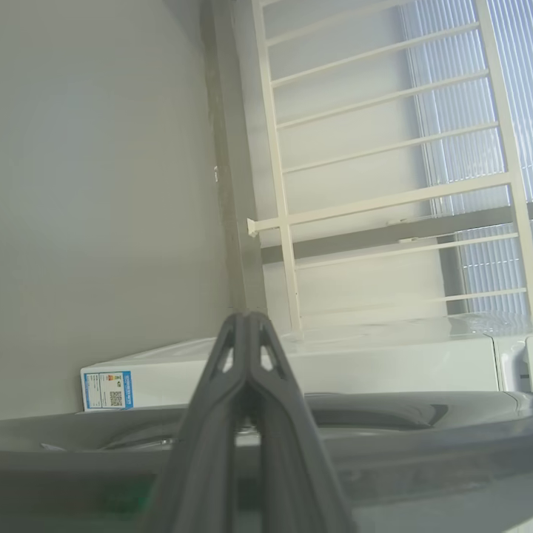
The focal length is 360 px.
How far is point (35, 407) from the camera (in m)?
0.543
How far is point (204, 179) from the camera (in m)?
1.170
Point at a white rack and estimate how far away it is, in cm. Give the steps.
Location: (508, 180)
Edge pixels: (271, 166), (517, 150)
Size in the image = √((517 − 271)² + (166 − 150)²) = 247 px
True size ≈ 69.0 cm
Depth = focal length × true size / size in the image = 360 × 69.0 / 247 = 100.6 cm
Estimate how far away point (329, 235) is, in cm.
114.9
